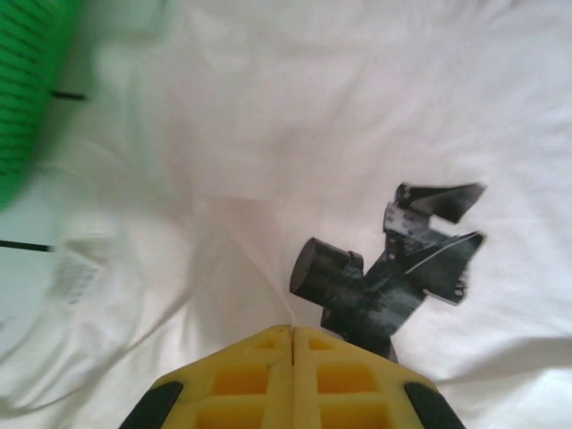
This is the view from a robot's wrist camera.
1. Give me the range from the camera to the white t-shirt at x=313, y=116.
A. 6 inches
B. 9 inches
B
2. Work out how much farther the point at x=481, y=175 lies from the camera than the point at x=147, y=416 does.
A. 7 inches
B. 3 inches
C. 4 inches
A
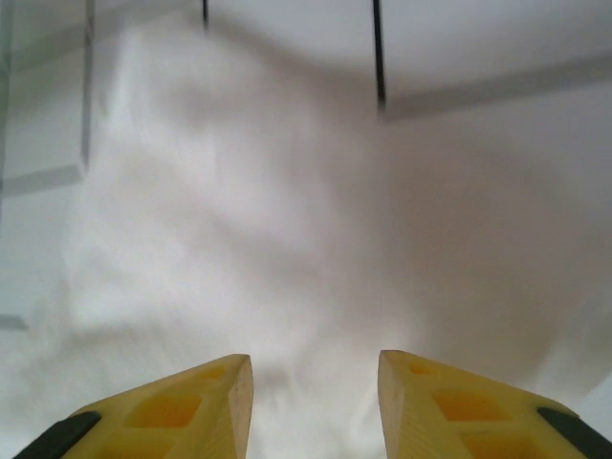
3. Give me the range from the camera to the point at x=404, y=222.
A. 24 inches
B. 6 inches
C. 46 inches
D. 12 inches
B
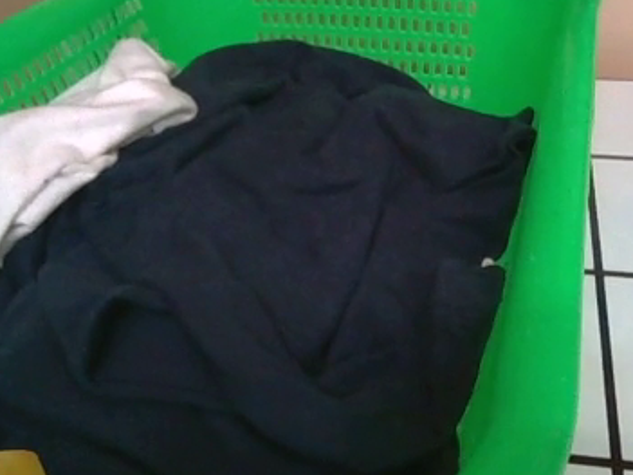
4. Give me the range from the camera to the white cloth at x=15, y=181.
A. 7 inches
B. 5 inches
C. 3 inches
D. 11 inches
D
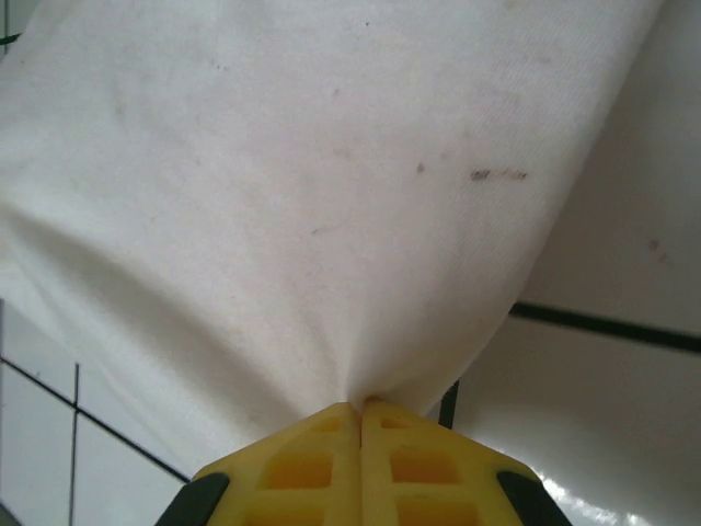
5. Give me the range from the camera to the stretched fabric at x=275, y=164.
A. 5 inches
B. 3 inches
C. 11 inches
D. 1 inch
A
